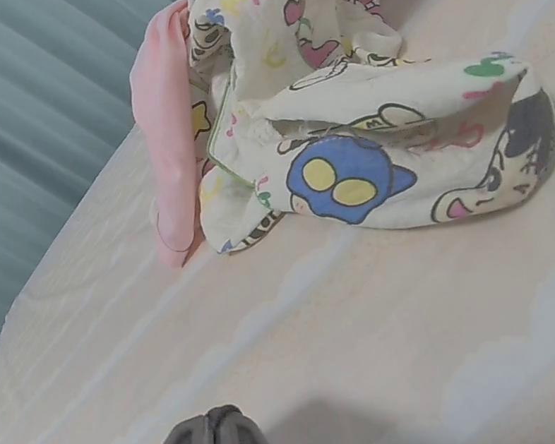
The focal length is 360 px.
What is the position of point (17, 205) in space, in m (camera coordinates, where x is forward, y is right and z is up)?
(1.356, -1.141, 0.079)

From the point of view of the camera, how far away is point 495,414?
75mm

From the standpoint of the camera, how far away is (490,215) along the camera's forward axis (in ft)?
0.34

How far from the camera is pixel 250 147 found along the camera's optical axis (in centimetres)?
17.3

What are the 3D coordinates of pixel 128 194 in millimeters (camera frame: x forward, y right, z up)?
(494, -211, 40)

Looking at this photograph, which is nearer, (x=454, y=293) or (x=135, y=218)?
(x=454, y=293)

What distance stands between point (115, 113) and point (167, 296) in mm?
1324

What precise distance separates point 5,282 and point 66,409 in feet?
5.74

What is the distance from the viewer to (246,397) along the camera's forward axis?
0.428 feet

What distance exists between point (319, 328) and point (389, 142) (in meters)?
0.07

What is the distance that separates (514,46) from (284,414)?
0.530 feet

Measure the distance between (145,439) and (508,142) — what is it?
0.624ft

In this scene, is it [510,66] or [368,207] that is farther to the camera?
[368,207]

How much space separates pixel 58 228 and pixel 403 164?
169.7 cm

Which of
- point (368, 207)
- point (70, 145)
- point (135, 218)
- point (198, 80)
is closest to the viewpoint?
point (368, 207)

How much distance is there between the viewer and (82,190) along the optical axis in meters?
1.43

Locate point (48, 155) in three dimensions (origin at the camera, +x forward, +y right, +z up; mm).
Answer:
(1308, -936, 284)

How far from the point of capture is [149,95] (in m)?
0.19

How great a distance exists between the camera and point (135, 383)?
192 millimetres

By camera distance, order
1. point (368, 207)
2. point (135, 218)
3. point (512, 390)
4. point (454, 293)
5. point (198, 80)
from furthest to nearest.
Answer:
1. point (135, 218)
2. point (198, 80)
3. point (368, 207)
4. point (454, 293)
5. point (512, 390)

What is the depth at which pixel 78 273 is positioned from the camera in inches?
19.17

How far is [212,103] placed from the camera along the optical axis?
7.56 inches

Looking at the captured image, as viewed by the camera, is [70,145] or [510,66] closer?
[510,66]
